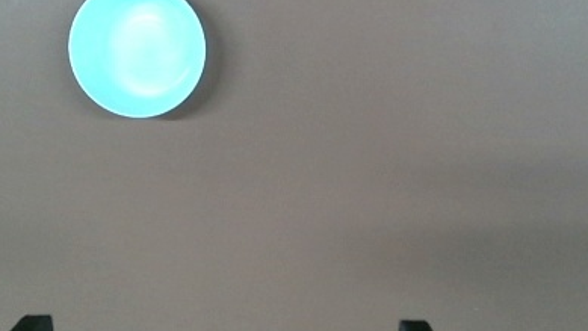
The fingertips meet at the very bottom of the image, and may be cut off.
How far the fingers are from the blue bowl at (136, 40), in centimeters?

Roughly 42.1 centimeters

